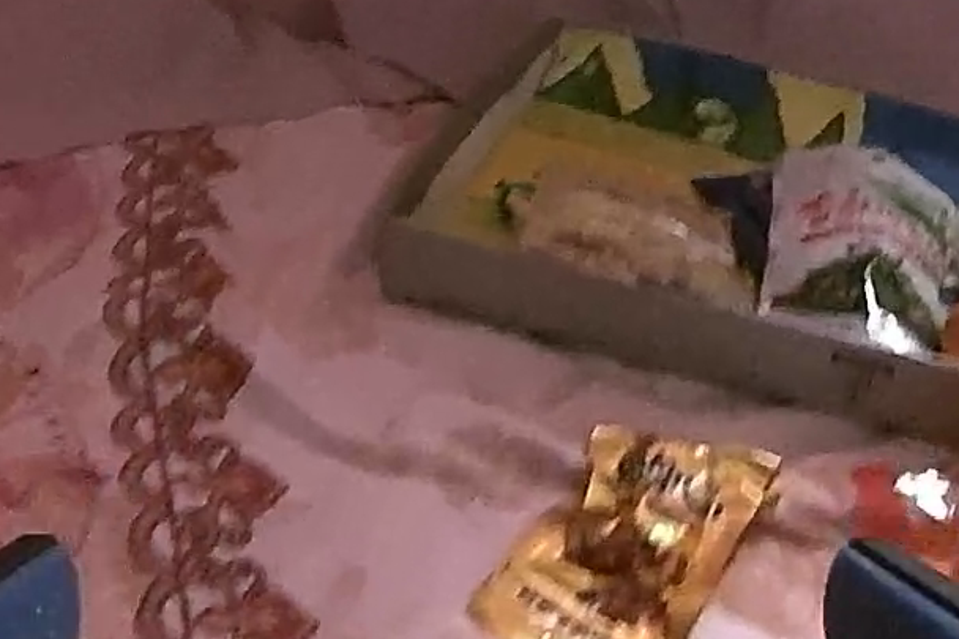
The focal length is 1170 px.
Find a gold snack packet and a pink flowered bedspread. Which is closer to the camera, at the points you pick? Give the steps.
Gold snack packet: pixel (598, 597), depth ~ 33.6 cm
Pink flowered bedspread: pixel (142, 347), depth ~ 39.6 cm
Depths: 33.6 < 39.6
Answer: gold snack packet
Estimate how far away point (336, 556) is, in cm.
34.1
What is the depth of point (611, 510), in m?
0.36
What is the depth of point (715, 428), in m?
0.40
